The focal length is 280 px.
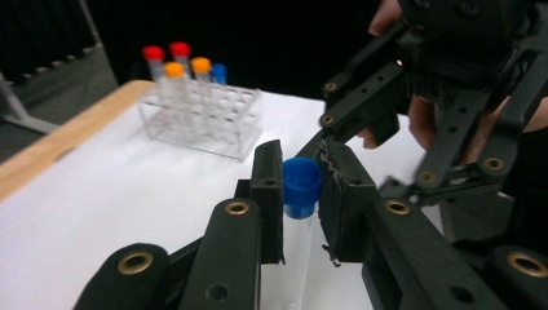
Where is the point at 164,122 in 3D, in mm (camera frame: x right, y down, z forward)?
(-168, -52, 432)

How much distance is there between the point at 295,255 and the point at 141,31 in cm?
127.2

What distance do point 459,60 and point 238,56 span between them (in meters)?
0.904

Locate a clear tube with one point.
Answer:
[294, 258]

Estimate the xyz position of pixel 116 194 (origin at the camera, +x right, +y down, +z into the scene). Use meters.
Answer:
(-0.194, 0.048, 0.346)

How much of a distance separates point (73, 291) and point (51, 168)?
0.656ft

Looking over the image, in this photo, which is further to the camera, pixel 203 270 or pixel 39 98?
pixel 39 98

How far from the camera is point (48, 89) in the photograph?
69.99 inches

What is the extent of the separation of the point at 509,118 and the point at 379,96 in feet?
0.192

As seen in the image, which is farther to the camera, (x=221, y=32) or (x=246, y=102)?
(x=221, y=32)

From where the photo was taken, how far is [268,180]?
0.076 meters

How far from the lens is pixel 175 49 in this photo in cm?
37.4

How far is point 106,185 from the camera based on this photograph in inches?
14.04

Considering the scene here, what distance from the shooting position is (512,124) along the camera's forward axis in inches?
4.22

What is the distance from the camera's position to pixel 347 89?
0.543 feet

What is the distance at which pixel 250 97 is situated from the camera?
39.6 cm

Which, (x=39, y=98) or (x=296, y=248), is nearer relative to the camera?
(x=296, y=248)

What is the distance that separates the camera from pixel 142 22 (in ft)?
3.598
